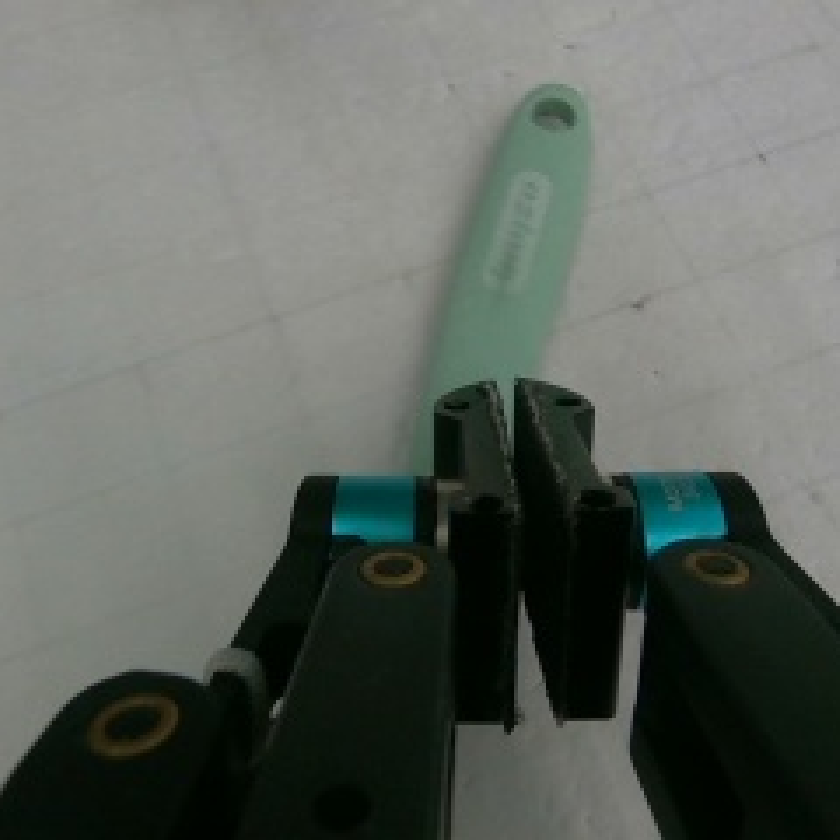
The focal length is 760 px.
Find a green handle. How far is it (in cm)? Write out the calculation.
Pixel: (516, 253)
Edge pixels: (455, 268), (557, 296)
Span in pixels = √((557 − 455)² + (296 − 268)²) = 106 px
Real span ≈ 1.8 cm
Depth = focal length × real span ÷ span in pixels = 760 × 1.8 ÷ 106 = 12.9 cm
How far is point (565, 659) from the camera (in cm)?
6.8
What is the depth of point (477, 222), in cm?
13.5
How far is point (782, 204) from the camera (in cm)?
13.8
